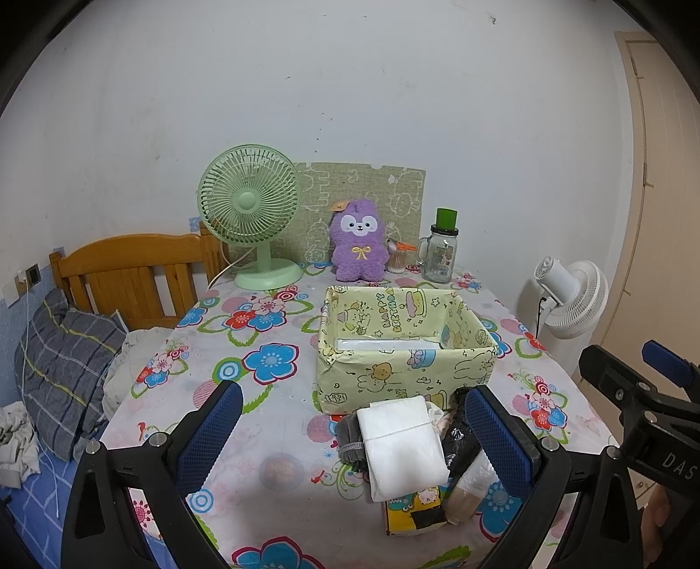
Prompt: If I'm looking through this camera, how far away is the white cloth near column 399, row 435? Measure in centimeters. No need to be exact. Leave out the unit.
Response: 21

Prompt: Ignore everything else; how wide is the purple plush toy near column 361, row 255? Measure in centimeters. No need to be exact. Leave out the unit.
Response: 13

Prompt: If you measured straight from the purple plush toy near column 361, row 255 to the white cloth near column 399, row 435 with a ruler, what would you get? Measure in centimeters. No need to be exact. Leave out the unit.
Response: 48

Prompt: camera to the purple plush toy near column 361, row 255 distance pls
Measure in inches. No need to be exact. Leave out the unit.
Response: 25

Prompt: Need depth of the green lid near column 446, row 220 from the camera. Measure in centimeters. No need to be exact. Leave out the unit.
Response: 61

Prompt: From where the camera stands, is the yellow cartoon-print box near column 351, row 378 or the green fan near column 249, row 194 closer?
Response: yellow cartoon-print box

